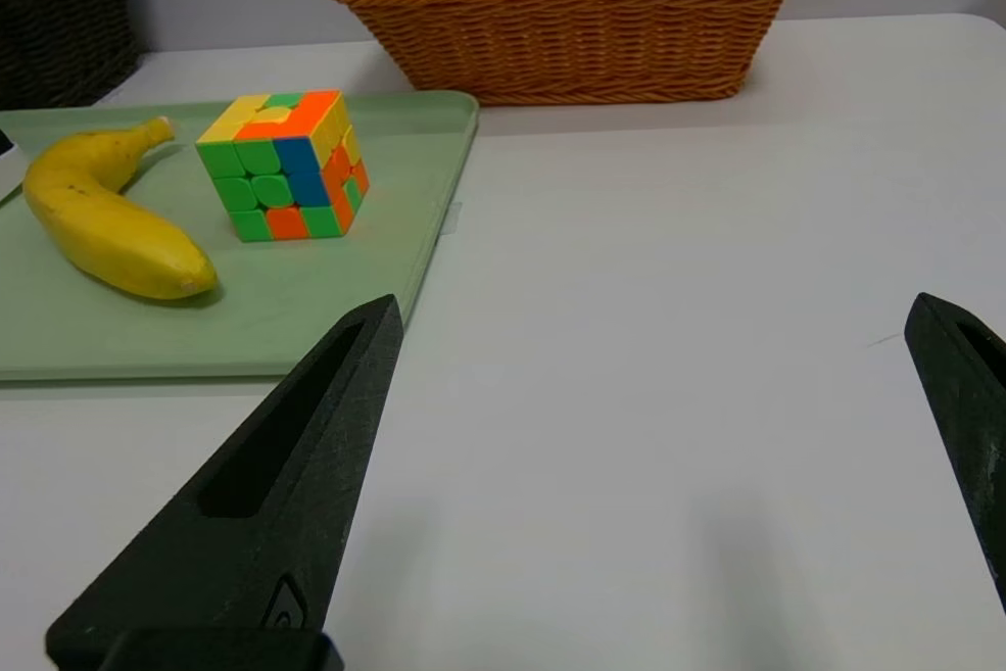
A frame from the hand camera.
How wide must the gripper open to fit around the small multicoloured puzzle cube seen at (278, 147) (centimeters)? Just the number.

7.4

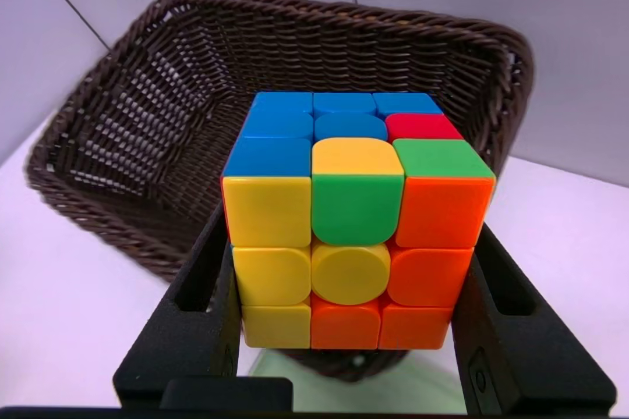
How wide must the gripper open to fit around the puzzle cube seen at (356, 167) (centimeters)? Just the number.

1.9

